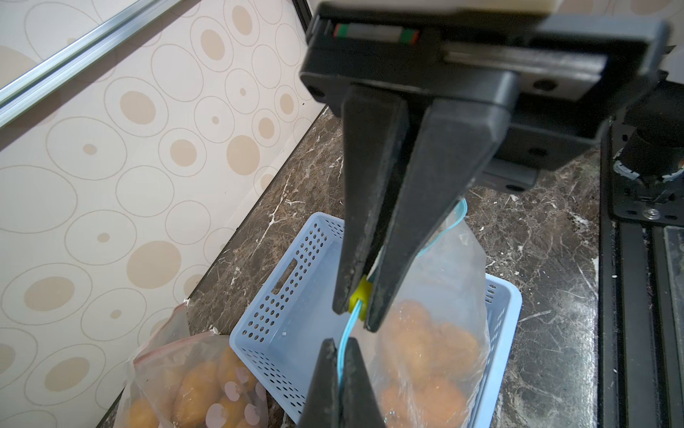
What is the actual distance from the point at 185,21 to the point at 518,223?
760 mm

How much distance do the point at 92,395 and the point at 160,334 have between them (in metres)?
0.38

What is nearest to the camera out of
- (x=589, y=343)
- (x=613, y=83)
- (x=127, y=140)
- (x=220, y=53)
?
(x=613, y=83)

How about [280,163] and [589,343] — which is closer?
[589,343]

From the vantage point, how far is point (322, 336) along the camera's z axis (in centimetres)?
40.7

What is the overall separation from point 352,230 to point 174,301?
683mm

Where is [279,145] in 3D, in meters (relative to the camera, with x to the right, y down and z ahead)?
(-0.196, -0.204, 0.778)

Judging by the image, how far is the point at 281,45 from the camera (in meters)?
0.72

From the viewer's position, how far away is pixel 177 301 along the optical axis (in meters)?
0.60

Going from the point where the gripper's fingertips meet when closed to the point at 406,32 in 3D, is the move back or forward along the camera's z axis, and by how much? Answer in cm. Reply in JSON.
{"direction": "back", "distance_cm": 1.7}

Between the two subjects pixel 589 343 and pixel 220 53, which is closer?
pixel 589 343

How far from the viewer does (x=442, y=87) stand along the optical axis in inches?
2.80

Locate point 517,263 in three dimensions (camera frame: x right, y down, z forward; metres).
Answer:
(0.271, 0.071, 0.364)

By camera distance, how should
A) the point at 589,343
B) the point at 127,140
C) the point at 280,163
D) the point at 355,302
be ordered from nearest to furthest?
1. the point at 355,302
2. the point at 589,343
3. the point at 127,140
4. the point at 280,163

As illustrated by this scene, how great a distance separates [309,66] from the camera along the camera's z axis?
89 mm

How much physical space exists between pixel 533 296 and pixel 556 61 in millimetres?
373

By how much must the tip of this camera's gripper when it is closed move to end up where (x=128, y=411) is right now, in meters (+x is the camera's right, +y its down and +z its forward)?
(-0.216, 0.140, 0.150)

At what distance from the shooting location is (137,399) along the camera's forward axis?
24.7 cm

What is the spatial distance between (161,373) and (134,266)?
34.7cm

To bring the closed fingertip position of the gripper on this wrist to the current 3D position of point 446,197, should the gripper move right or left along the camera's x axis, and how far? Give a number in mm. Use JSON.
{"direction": "right", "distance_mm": 33}

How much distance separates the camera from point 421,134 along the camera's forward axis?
73mm

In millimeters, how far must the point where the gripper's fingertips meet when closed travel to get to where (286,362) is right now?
372

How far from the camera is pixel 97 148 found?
0.45 meters

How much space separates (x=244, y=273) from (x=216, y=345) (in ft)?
0.58

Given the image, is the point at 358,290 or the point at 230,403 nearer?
the point at 358,290

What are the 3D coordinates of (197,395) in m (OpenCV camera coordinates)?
(-0.173, 0.208, 0.292)

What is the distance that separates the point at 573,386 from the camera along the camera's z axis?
27.4 centimetres
